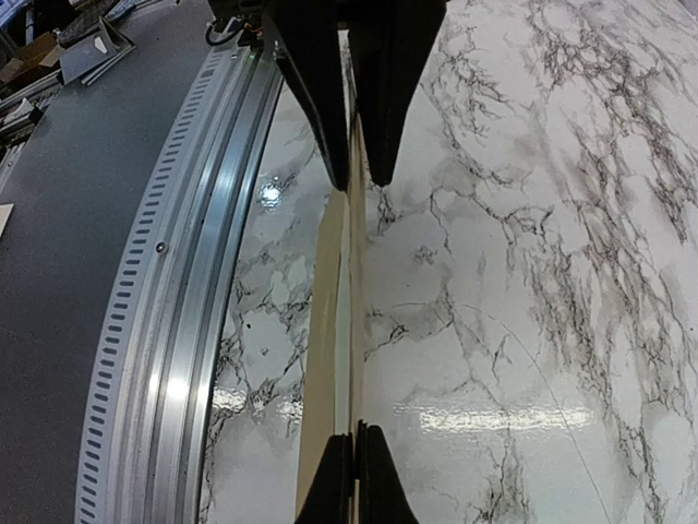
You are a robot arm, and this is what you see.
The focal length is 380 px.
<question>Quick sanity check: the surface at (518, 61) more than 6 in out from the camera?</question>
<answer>Yes</answer>
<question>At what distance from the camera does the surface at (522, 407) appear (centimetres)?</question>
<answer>21.2</answer>
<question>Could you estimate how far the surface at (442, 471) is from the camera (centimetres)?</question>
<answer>20.5</answer>
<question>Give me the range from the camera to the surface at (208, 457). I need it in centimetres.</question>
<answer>23.1</answer>
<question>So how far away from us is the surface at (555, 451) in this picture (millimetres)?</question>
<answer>195</answer>
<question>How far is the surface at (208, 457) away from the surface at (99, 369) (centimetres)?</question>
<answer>13.5</answer>
